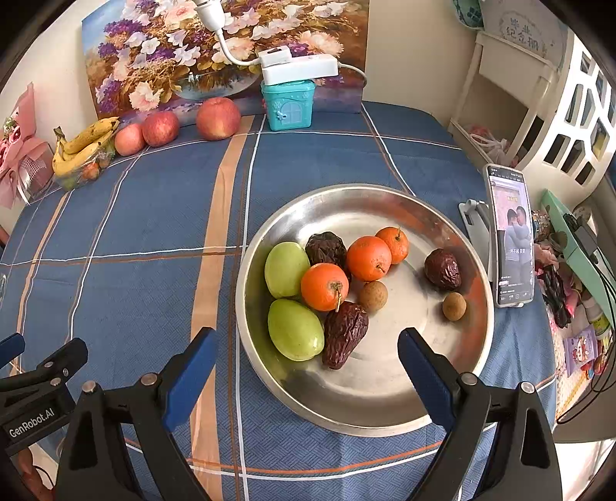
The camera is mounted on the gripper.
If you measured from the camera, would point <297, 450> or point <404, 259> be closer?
Point <297, 450>, it seems.

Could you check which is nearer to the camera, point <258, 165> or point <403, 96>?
Point <258, 165> is the nearer one.

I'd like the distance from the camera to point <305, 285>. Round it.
About 17cm.

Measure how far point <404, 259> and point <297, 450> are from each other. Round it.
I'd say 20cm.

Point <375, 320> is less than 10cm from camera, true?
Nope

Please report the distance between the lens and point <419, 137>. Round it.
Maybe 35cm.

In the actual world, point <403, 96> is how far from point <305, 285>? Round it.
The distance is about 51cm.

